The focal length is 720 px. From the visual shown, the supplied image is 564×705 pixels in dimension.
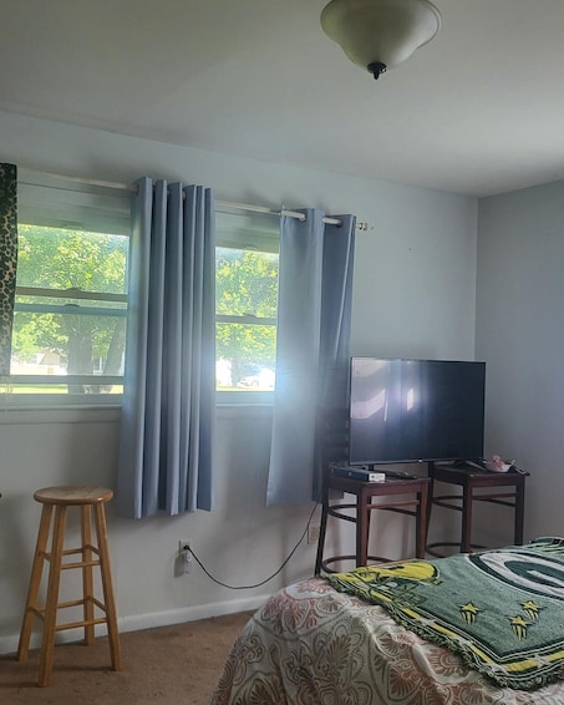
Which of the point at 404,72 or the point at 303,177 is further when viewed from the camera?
the point at 303,177

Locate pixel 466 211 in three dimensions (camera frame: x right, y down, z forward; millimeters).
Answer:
(1194, -917, 4672)

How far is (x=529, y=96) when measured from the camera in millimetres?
2878

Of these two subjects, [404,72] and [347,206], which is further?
[347,206]

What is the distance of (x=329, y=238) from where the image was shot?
159 inches

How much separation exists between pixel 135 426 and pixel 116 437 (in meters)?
0.19

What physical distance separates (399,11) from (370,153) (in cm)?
176

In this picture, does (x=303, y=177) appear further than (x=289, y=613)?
Yes

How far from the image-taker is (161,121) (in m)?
3.29

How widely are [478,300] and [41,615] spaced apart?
10.4 ft

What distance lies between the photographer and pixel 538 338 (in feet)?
14.0

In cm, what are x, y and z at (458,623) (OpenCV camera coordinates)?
(46, 71, 191)

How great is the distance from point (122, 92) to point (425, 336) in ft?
7.91

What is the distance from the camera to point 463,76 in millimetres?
2688

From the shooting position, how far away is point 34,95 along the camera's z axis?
2981 millimetres

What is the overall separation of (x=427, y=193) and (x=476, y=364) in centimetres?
112

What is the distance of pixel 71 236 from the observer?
3.45 m

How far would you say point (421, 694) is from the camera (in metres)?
1.65

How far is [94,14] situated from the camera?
226 centimetres

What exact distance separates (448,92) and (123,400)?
76.9 inches

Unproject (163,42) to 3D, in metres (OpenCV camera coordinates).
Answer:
(-0.41, -1.07, 2.46)

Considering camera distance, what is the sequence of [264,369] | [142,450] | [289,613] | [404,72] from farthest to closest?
[264,369] > [142,450] > [404,72] > [289,613]

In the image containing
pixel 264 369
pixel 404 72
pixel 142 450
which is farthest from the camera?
pixel 264 369
